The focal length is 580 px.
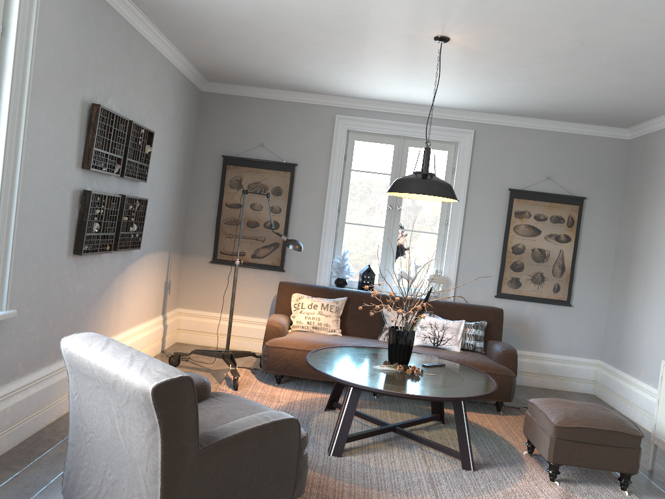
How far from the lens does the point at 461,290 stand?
6.01 meters

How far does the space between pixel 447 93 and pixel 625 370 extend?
311cm

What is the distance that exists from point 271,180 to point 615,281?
3.67 m

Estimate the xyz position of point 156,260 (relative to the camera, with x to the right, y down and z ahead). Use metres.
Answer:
(-1.60, 0.13, 5.24)

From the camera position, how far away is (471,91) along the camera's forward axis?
201 inches

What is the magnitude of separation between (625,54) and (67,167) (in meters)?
3.60

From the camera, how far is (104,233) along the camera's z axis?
154 inches

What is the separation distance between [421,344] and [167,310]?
255cm

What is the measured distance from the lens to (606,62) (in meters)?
3.97

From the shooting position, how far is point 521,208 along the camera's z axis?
592cm

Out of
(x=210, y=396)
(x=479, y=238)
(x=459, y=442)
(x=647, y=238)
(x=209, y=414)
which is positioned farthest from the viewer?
(x=479, y=238)

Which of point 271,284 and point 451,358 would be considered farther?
point 271,284

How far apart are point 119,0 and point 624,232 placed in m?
5.01

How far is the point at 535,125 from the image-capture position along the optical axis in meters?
5.91

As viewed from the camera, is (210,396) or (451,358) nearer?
(210,396)

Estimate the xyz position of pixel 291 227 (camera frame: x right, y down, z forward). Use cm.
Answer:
(-43, -19, 604)

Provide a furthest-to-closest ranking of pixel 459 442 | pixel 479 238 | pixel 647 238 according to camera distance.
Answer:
pixel 479 238, pixel 647 238, pixel 459 442

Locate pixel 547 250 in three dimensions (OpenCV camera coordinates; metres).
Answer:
(2.22, 0.05, 5.93)

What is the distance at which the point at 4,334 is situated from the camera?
2992 millimetres

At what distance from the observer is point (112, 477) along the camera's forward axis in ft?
7.47

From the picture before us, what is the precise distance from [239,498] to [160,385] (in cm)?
65

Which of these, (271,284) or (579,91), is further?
(271,284)

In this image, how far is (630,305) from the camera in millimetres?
5515
